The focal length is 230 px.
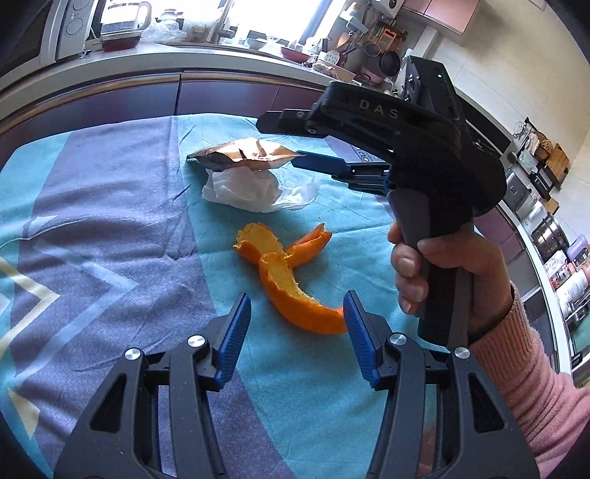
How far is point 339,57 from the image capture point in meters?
1.222

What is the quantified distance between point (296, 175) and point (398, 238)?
163mm

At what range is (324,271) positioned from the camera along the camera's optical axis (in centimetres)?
19.2

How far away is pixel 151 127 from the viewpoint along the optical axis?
228 mm

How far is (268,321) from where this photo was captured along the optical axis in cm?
14.4

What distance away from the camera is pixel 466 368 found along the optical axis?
2.12 inches

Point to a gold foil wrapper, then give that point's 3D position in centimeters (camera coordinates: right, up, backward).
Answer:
(245, 155), at (-4.1, 6.7, -17.0)

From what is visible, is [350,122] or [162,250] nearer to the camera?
[350,122]

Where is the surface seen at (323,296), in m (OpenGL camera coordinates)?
(0.021, -0.045, -0.175)

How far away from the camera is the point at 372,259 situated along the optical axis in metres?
0.226

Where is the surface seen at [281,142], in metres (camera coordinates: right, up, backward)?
(-0.024, 0.147, -0.322)

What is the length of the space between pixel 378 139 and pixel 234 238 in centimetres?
12.7

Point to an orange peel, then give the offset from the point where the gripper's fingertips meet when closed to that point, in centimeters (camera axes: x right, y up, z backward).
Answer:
(288,276), offset (-0.5, 1.0, -1.6)

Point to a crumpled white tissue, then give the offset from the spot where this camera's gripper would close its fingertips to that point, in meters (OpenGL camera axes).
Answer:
(245, 190), offset (-0.040, 0.073, -0.044)

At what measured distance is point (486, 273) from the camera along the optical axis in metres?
0.105

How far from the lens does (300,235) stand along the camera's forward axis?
20.9cm

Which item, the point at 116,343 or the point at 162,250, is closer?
the point at 116,343

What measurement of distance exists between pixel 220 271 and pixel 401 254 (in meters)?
0.123

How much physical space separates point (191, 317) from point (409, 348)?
120 mm

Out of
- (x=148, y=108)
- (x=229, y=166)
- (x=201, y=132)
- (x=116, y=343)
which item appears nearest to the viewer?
(x=116, y=343)
